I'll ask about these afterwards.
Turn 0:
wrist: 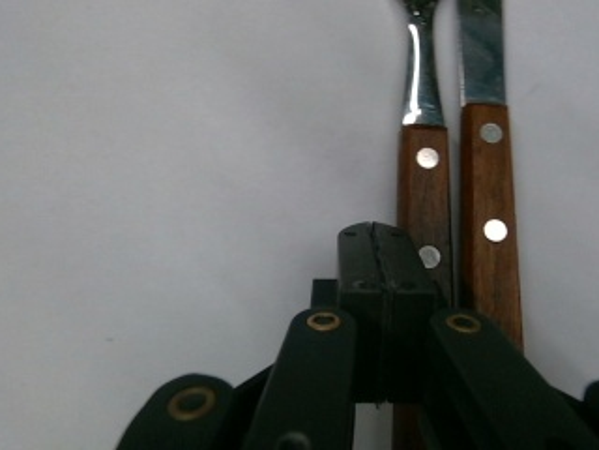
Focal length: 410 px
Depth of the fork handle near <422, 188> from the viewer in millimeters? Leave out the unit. 97
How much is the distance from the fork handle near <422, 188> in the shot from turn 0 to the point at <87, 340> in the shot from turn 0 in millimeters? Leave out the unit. 96
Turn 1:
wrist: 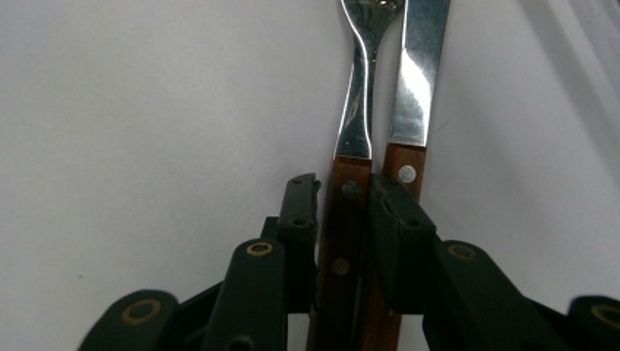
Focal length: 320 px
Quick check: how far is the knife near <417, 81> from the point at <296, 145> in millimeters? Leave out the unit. 47
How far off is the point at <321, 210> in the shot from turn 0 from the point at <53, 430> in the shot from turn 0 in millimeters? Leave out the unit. 89
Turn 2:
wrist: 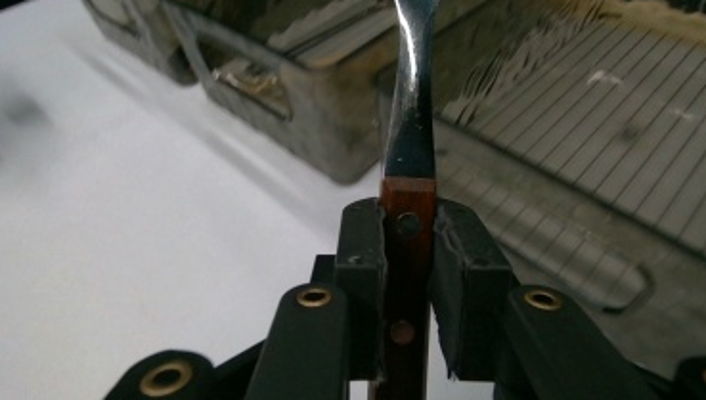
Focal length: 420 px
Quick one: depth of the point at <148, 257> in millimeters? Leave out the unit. 223
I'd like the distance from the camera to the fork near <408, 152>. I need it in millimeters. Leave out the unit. 93
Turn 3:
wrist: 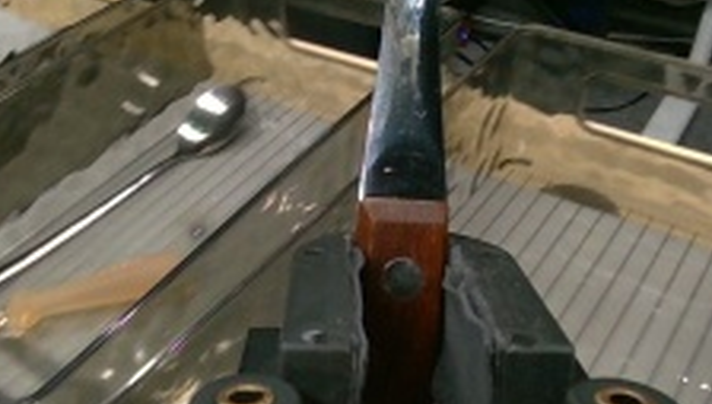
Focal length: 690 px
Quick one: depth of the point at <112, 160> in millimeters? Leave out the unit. 384
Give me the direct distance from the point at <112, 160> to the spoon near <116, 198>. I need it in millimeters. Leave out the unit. 30
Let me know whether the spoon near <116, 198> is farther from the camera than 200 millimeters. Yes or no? yes
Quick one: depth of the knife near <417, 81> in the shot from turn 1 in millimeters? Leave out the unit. 109
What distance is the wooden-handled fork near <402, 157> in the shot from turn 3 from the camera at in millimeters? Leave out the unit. 95
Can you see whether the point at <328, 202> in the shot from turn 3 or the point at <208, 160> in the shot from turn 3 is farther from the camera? point at <208, 160> in the shot from turn 3
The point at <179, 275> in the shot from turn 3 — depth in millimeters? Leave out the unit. 219
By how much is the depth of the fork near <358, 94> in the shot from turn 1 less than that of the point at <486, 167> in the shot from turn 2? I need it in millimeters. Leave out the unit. 31
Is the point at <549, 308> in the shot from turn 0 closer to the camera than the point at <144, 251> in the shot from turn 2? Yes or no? yes
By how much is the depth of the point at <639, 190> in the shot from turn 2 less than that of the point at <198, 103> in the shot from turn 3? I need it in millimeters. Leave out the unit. 180
